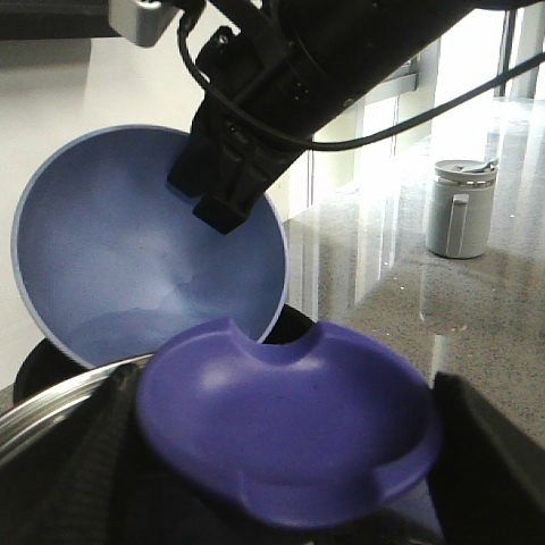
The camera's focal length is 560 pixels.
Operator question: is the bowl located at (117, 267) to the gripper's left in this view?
yep
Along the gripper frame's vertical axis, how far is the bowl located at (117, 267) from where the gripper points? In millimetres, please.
You'd move 52 mm down.
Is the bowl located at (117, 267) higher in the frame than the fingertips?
Yep.
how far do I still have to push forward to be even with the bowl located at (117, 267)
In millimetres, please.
205 mm ahead.
